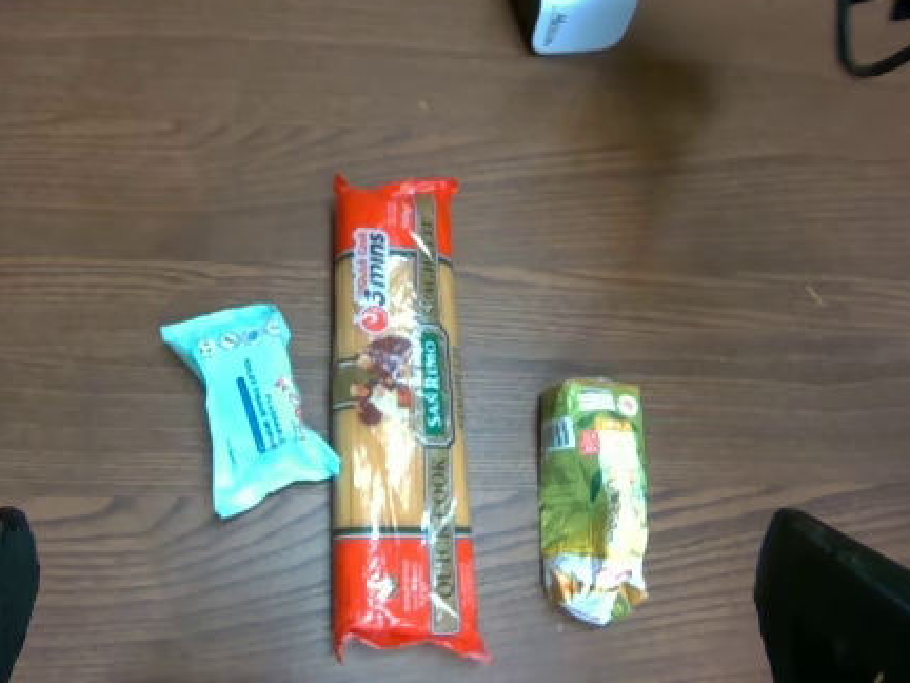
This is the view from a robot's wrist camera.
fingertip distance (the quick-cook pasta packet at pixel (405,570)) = 0.313 metres
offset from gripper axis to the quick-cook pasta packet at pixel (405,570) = 0.012 metres right, then 0.232 metres down
